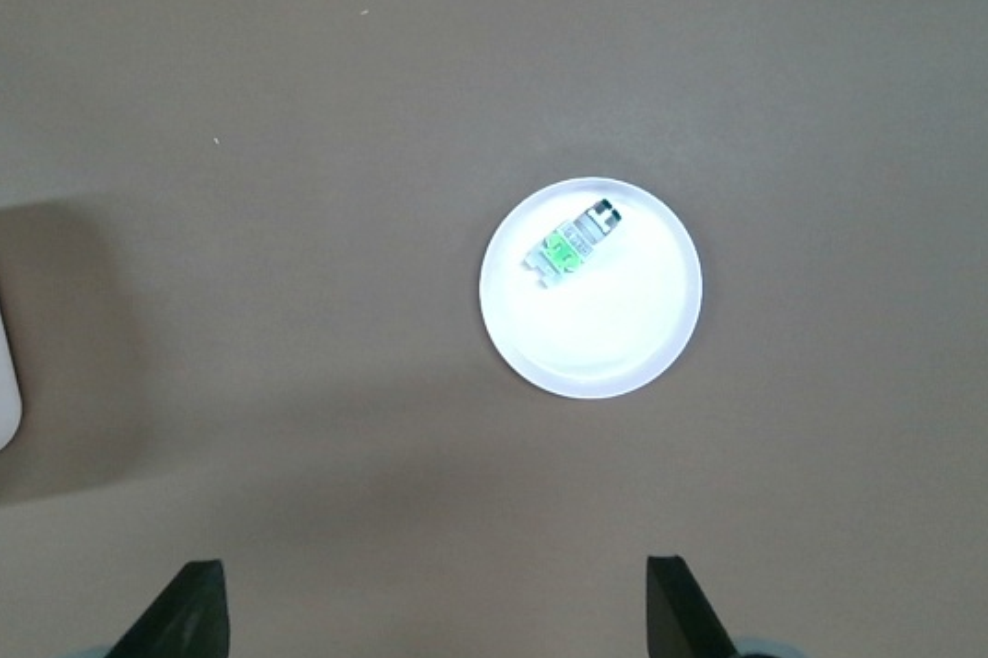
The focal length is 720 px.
Query: Measure the width of the pale pink plate from the image. Measure in inches. Tell me briefly.
Result: 7.3 inches, roughly.
Query: From the camera, how far is the pale pink plate? Measure in inches. Answer in a sentence.
Result: It's 24.0 inches away.
Query: How far from the camera would you say the small green-and-silver component is? Measure in inches. Answer in a sentence.
Result: That's 22.8 inches.
